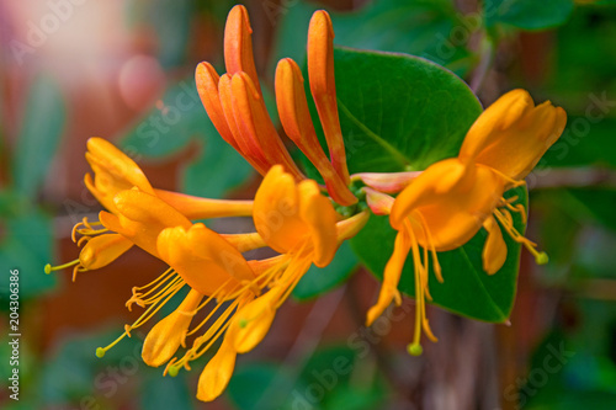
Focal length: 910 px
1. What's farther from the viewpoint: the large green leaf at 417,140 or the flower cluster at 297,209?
The large green leaf
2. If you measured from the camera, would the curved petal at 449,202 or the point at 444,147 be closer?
The curved petal at 449,202
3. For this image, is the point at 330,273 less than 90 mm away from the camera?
No
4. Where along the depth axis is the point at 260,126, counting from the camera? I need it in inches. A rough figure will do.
5 in
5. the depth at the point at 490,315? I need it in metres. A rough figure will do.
0.15 m
